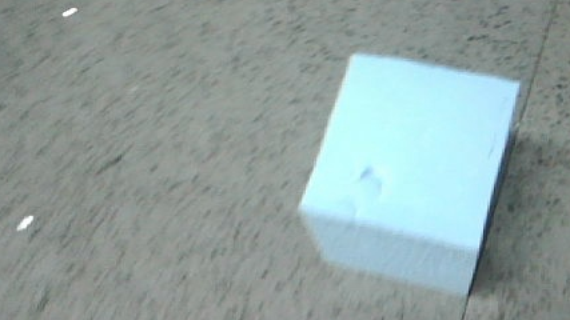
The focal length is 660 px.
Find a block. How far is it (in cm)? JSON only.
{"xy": [395, 203], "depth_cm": 21.1}
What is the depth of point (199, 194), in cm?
28.3
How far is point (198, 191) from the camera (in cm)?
28.3
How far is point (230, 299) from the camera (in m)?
0.266
